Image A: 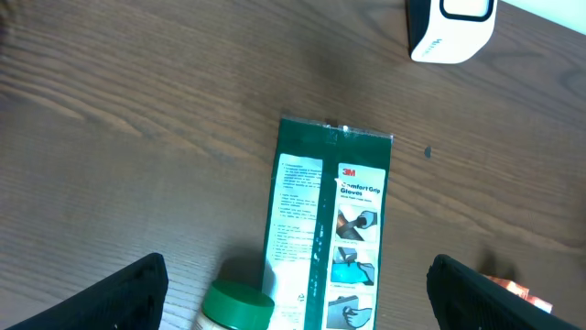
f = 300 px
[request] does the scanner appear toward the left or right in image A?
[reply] right
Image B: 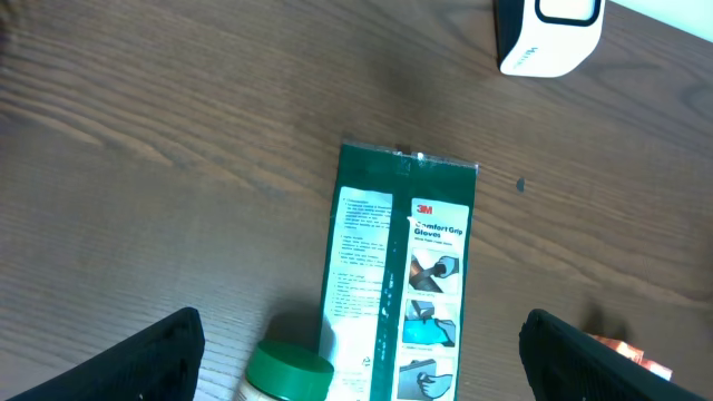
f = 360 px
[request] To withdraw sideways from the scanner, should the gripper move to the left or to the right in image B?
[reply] left
